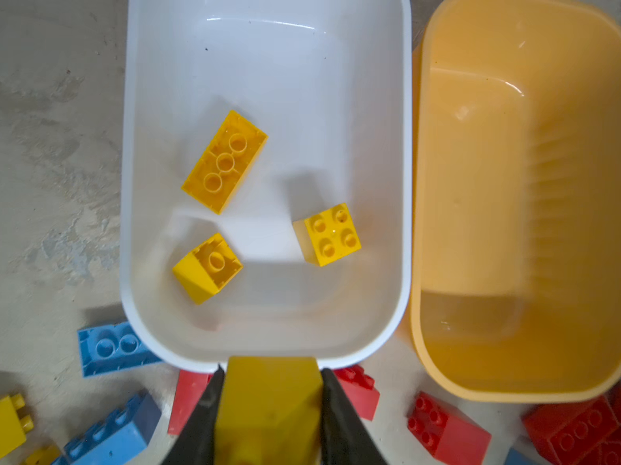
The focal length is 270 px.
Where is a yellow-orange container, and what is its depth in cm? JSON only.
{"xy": [527, 296], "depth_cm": 23.0}
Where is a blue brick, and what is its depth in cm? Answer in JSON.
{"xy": [113, 350], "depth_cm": 18.6}
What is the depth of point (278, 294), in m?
0.208
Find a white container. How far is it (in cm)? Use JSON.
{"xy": [308, 64], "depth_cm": 21.6}
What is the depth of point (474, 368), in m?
0.185
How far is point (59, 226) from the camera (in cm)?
19.4
